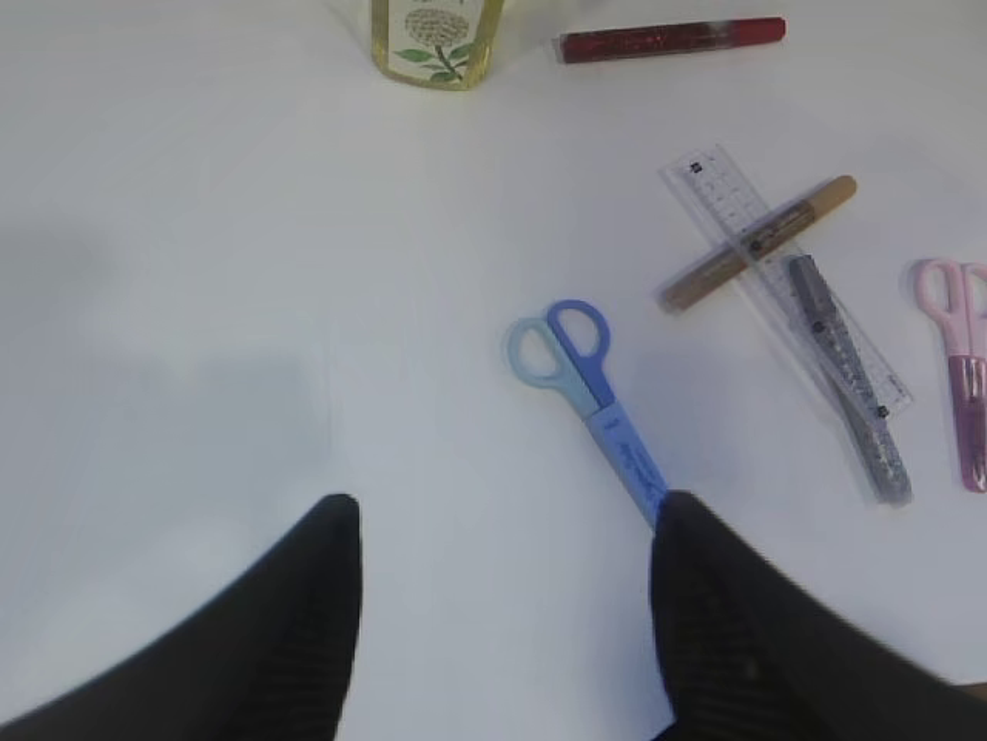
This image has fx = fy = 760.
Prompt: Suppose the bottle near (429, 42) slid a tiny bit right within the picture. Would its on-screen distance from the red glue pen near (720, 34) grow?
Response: no

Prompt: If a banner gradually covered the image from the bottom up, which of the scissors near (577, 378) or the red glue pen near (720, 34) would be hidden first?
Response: the scissors

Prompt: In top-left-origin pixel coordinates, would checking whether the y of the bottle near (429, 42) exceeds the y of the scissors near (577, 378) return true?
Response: no

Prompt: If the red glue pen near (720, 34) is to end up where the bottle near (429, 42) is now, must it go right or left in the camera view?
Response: left

